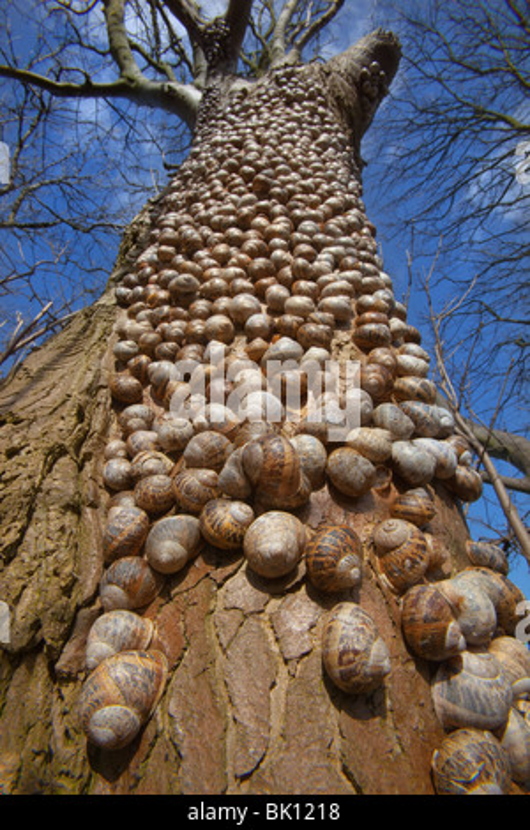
[request] Give me the direct distance from the snail shell near (121, 696) to the spot at (264, 645).
[reply] Somewhere around 4.5 cm.
[request] What's the camera depth reading for the spot at (225, 520)?
[reply] I'd estimate 16.7 cm.
[request] What's the camera's distance to the snail shell near (121, 696)?
[reply] 14.1 cm, roughly.
[request] the camera and the spot at (239, 588) more than 8 cm apart? (yes/no)
[reply] yes
